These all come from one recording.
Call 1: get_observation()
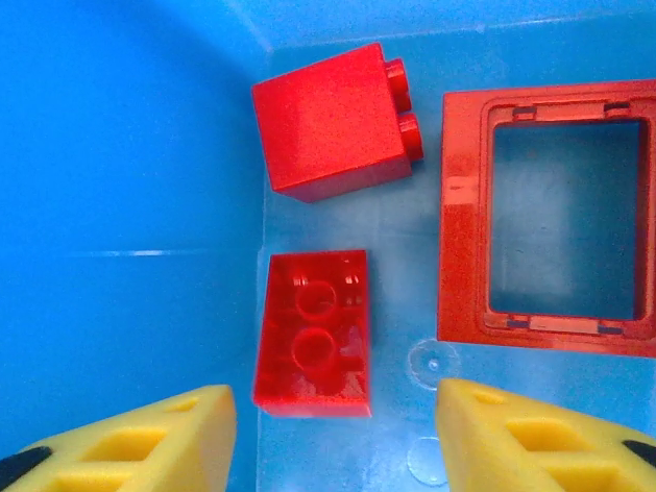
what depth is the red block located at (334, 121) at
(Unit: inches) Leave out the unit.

4.4

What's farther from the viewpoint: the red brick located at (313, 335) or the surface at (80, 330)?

red brick located at (313, 335)

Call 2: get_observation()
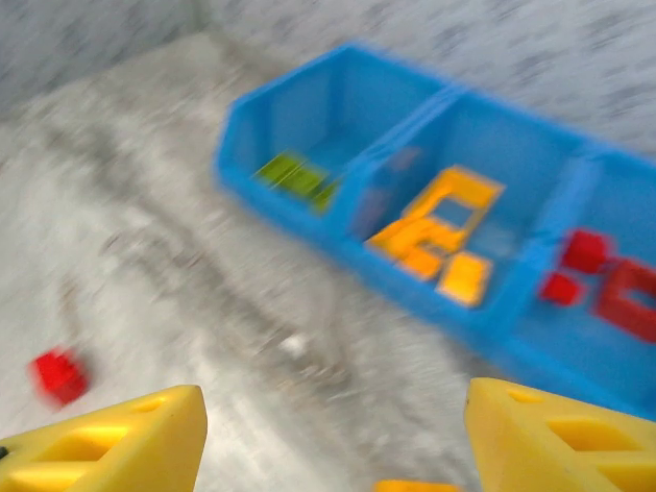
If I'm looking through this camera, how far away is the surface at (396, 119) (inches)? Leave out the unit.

19.9

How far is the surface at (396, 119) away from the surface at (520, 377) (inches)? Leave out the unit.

12.9

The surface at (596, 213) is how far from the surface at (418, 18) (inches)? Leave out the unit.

13.8

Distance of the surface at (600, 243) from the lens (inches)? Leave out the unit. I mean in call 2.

16.2

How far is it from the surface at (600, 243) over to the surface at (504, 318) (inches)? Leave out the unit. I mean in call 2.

7.5

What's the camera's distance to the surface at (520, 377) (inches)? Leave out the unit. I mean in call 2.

12.5

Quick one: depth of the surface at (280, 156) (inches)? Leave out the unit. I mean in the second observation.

18.7

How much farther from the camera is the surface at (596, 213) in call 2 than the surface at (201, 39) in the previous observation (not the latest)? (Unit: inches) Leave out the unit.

12.5

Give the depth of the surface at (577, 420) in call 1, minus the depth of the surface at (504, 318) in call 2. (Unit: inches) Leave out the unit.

-9.3

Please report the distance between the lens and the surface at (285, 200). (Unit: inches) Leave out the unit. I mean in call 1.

5.8

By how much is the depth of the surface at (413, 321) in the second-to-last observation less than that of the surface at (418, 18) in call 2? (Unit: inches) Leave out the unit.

16.8

